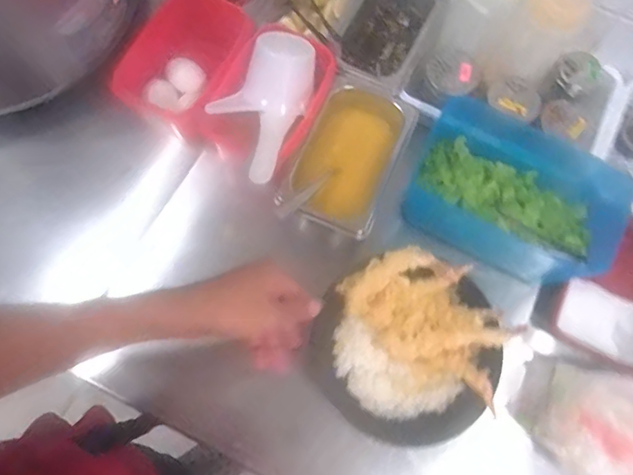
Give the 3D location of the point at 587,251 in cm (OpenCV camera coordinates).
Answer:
(28.2, 1.4, 52.3)

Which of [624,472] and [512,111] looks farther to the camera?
[512,111]

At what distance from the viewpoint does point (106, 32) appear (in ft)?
1.915

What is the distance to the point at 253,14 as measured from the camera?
630 mm

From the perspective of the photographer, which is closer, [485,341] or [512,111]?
[485,341]

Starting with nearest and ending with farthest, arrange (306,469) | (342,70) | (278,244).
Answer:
(306,469), (342,70), (278,244)

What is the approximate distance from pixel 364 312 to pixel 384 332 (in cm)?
2.9

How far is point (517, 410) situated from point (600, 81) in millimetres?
397

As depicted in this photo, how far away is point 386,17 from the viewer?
66.4 cm

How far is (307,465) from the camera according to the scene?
20.95 inches

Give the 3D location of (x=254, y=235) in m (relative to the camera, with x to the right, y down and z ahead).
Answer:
(-0.079, -0.003, 0.660)

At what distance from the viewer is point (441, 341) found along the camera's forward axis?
0.488 meters

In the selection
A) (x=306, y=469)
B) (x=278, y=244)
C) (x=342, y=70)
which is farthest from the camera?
(x=278, y=244)

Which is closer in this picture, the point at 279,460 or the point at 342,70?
the point at 279,460

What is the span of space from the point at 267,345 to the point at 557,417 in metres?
0.285

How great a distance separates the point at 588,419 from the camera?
0.465 metres

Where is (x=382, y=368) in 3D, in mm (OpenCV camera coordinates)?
(67, 134, 521)

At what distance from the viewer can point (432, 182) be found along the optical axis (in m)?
0.560

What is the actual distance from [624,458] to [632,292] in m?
0.224

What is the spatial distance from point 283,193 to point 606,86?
406 mm

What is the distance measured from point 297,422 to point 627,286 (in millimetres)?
430

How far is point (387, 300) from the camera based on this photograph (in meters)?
0.509

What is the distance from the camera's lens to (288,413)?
536 millimetres
